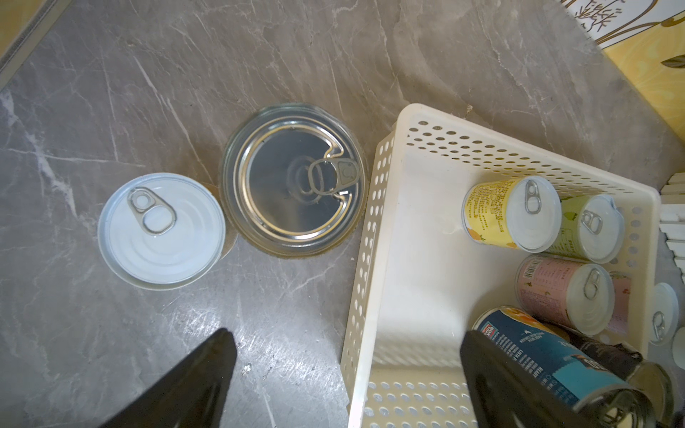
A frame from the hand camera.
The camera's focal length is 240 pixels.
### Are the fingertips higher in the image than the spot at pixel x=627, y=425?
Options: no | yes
yes

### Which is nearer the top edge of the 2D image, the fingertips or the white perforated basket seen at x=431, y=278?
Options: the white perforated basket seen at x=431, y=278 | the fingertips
the white perforated basket seen at x=431, y=278

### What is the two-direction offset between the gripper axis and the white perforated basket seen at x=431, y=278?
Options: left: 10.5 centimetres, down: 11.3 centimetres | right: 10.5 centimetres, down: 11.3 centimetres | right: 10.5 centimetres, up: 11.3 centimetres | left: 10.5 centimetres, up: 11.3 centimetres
right: 10.5 centimetres, down: 11.3 centimetres

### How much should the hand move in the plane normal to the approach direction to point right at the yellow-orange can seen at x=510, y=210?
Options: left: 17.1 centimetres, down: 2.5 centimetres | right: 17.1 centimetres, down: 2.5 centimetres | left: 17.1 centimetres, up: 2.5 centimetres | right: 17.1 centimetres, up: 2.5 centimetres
right: 17.1 centimetres, down: 2.5 centimetres

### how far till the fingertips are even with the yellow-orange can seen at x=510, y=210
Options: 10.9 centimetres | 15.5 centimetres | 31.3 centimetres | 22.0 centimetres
15.5 centimetres

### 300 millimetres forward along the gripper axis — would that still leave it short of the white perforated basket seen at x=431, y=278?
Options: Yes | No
No

